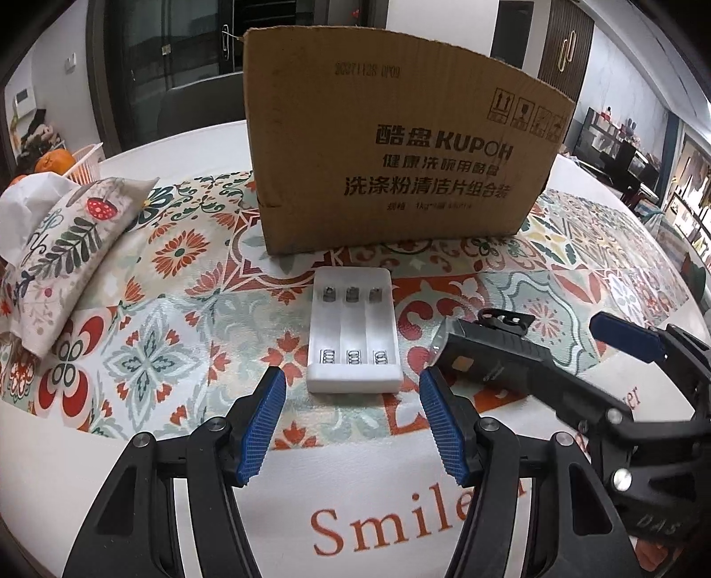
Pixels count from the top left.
How far does the camera sit from the cardboard box seen at <396, 147>? [centimeters]
13.6
The point at <258, 502> vs the white battery charger seen at <353, 331>: is the first one nearer the camera? True or false?
true
Tell me how far into the scene the point at <473, 316> sits, measured from the camera. [centimeters]
16.8
So which is further, the point at <403, 471> or the point at <221, 250>?
point at <221, 250>
What's the distance from my viewpoint to the point at <434, 322>? [centimeters]
16.3
Compare the point at <344, 251> with the point at <235, 180>: which one is closer to the camera?
point at <344, 251>
What distance separates the cardboard box seen at <396, 147> from the white battery charger seen at <353, 331>? [centimeters]
10.7
